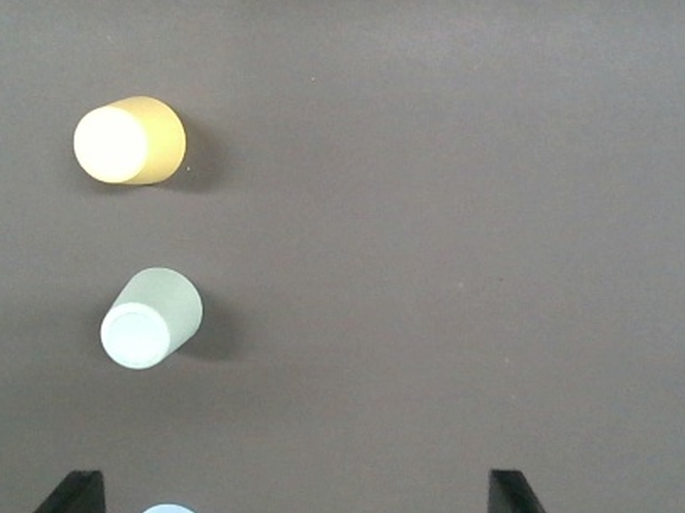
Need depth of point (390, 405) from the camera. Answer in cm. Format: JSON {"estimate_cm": 62.8}
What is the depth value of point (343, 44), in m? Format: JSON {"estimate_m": 0.555}
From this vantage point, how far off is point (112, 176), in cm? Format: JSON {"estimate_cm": 49.6}
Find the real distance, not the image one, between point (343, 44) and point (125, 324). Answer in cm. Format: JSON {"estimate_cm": 29.2}
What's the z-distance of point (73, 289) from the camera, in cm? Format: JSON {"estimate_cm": 59.8}
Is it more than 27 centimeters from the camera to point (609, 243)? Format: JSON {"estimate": true}
